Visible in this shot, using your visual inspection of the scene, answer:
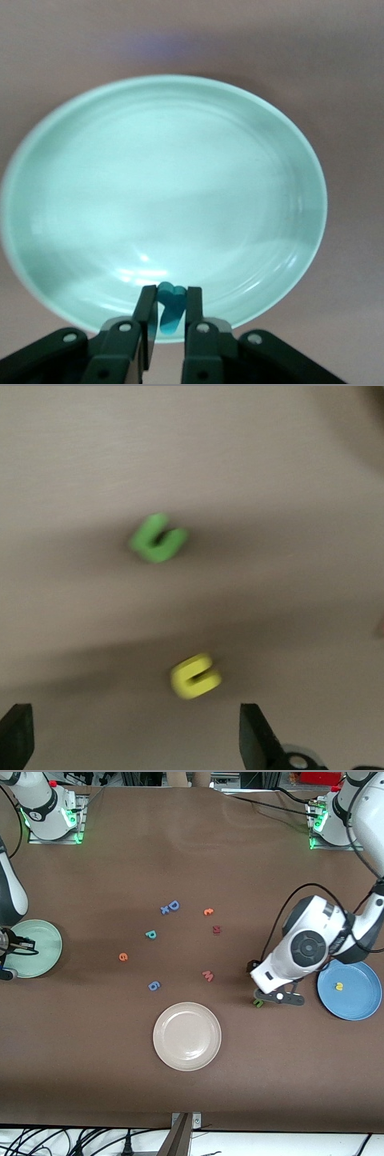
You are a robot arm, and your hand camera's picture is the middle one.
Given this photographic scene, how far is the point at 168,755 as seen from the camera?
0.243 m

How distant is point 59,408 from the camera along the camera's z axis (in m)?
0.183

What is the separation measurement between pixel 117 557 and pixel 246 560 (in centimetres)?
7.8

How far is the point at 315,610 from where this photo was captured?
0.760ft

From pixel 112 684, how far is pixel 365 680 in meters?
0.171

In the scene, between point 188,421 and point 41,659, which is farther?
point 41,659

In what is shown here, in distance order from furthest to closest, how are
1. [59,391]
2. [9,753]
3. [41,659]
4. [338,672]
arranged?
[338,672]
[41,659]
[59,391]
[9,753]

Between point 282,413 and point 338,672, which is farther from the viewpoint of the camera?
point 338,672

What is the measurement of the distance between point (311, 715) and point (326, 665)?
39mm

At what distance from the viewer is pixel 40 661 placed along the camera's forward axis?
21.5 centimetres

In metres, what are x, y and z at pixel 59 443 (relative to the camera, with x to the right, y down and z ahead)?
(-0.074, -0.075, 0.188)

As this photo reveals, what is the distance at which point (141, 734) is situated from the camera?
0.776 ft

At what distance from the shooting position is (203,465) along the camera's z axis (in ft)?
0.659

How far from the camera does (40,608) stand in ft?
0.681

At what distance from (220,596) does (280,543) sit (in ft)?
0.158

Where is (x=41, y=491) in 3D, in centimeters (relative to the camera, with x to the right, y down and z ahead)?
(-8.5, -4.9, 19.2)

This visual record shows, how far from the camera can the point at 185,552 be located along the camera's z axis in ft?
0.694

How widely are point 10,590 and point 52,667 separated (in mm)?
56

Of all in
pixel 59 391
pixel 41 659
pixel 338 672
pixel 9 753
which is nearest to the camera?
pixel 9 753

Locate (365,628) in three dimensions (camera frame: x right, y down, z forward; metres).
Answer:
(0.112, 0.033, 0.239)

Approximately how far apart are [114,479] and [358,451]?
142 mm

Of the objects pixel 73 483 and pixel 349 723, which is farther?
pixel 349 723

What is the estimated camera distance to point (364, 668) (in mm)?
246
